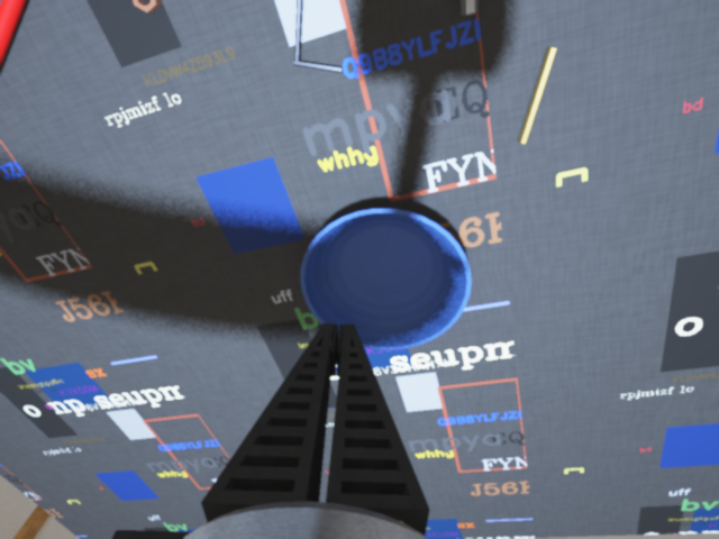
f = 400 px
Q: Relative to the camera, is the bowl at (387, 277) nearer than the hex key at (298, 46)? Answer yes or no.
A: no
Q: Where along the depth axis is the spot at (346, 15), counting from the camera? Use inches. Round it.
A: about 9in
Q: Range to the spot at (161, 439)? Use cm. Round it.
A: about 45cm
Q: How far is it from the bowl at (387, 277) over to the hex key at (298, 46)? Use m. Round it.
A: about 0.16m
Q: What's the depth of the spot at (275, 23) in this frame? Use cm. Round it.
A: about 22cm
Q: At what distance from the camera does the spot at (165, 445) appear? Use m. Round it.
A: about 0.46m
